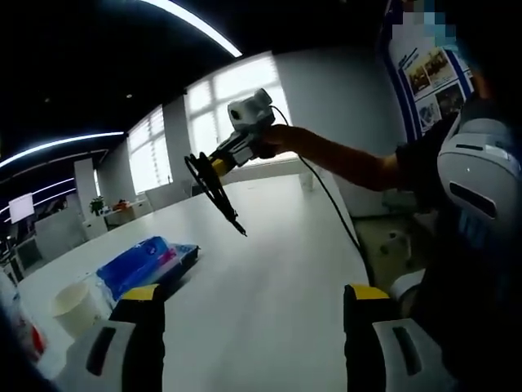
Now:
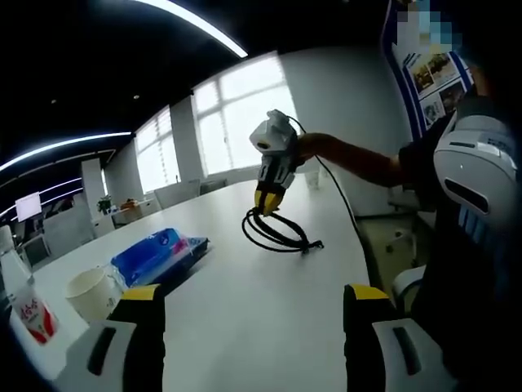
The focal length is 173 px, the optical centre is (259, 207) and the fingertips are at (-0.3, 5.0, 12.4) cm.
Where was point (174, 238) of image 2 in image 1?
[161, 248]
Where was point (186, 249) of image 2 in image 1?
[175, 259]
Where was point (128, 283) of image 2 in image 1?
[115, 297]
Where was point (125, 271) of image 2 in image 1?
[111, 284]
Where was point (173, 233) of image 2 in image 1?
[160, 241]
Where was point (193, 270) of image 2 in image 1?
[184, 280]
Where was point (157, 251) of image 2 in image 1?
[145, 261]
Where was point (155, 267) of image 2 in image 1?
[143, 278]
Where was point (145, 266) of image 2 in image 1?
[132, 278]
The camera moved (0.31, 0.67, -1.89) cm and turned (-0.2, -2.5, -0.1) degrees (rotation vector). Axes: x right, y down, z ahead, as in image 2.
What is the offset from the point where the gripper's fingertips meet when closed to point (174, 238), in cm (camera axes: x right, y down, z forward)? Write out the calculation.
In image 1: (161, 248)
Lens distortion: too large to triangulate
Depth ≈ 27.4 cm
Right of the camera ≈ -14.9 cm
Down from the camera ≈ 5.5 cm
From the fingertips = (right, down, depth) - fingertips = (-14.9, 5.5, 27.4) - (-0.3, 5.0, 12.4) = (-14.6, 0.5, 15.0) cm
Between the fingers? no
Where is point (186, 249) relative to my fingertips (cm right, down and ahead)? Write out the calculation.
In image 1: (175, 259)
Lens distortion: too large to triangulate
Depth ≈ 27.4 cm
Right of the camera ≈ -12.6 cm
Down from the camera ≈ 7.2 cm
From the fingertips = (right, down, depth) - fingertips = (-12.6, 7.2, 27.4) - (-0.3, 5.0, 12.4) = (-12.3, 2.2, 15.0) cm
Between the fingers? no
